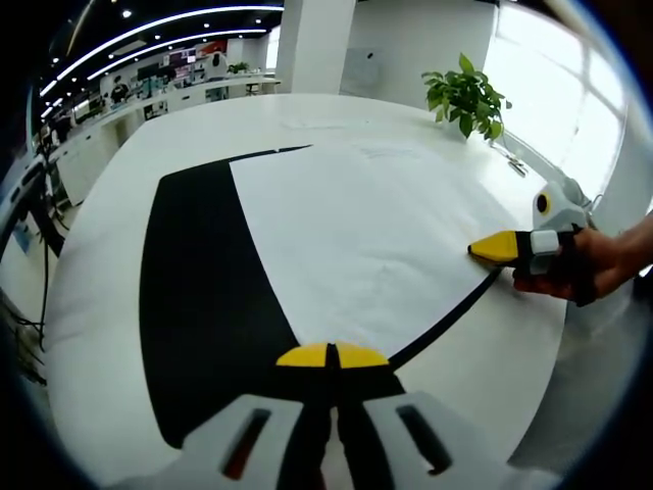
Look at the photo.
Point [301, 268] is how far from the camera?
A) 3.2 inches B) 25.0 inches C) 12.6 inches D) 6.3 inches
D)
What's the z-distance of point [288, 259] from the camera?
A) 13.6 inches B) 6.5 inches
B)
hey which is further back, point [329, 229] or point [440, 132]
A) point [329, 229] B) point [440, 132]
B)
Camera distance of point [196, 154]?
A) 3.4 inches B) 11.3 inches C) 5.0 inches D) 7.6 inches
B)
Please identify which of point [281, 303] and point [398, 199] is nearest the camera.
A) point [398, 199] B) point [281, 303]
B)
how far between point [329, 229] and point [301, 268]
A) 0.5 inches B) 1.0 inches C) 2.0 inches D) 4.0 inches
C)
